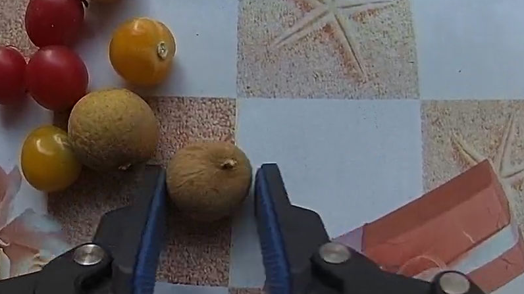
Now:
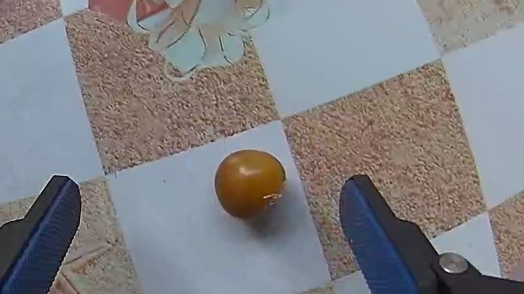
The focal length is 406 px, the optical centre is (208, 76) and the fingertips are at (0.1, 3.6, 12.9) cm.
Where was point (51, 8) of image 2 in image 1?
[216, 269]
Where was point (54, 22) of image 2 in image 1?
[214, 287]
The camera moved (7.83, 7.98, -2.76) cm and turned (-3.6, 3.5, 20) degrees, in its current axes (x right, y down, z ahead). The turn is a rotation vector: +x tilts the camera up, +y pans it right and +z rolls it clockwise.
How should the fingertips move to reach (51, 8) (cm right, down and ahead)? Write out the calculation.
Match in image 1: (216, 269)
Lens distortion: too large to triangulate
Depth by eye ~ 15.4 cm
Right of the camera ~ -6.3 cm
Down from the camera ~ -2.8 cm
Offset = (right, down, depth) - fingertips = (-6.3, -2.8, 15.4) - (0.1, 3.6, 12.9) = (-6.4, -6.4, 2.5) cm
Is that point where the fingertips would close? no
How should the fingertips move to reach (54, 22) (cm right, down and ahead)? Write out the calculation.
Match in image 1: (214, 287)
Lens distortion: too large to triangulate
Depth by eye ~ 15.2 cm
Right of the camera ~ -6.1 cm
Down from the camera ~ -2.2 cm
Offset = (right, down, depth) - fingertips = (-6.1, -2.2, 15.2) - (0.1, 3.6, 12.9) = (-6.2, -5.8, 2.3) cm
Is that point where the fingertips would close? no
